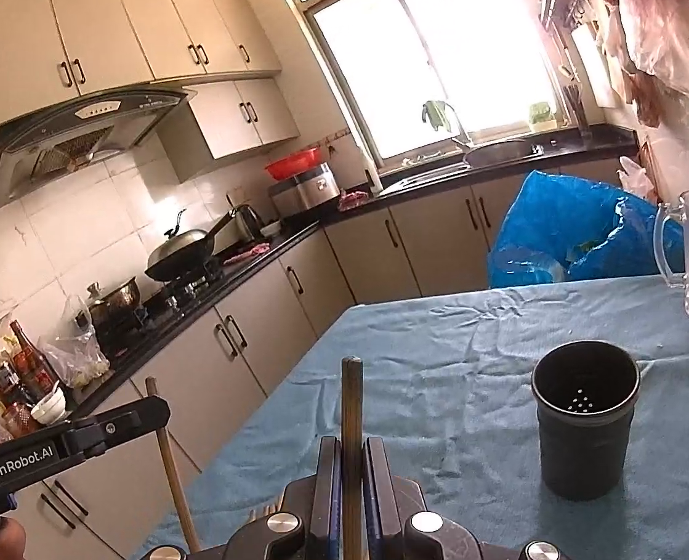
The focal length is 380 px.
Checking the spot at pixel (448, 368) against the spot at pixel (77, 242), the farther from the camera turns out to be the spot at pixel (77, 242).
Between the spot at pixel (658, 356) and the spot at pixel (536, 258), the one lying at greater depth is the spot at pixel (536, 258).
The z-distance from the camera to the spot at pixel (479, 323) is 0.518 meters.
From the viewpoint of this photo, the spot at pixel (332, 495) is 0.085 meters away.
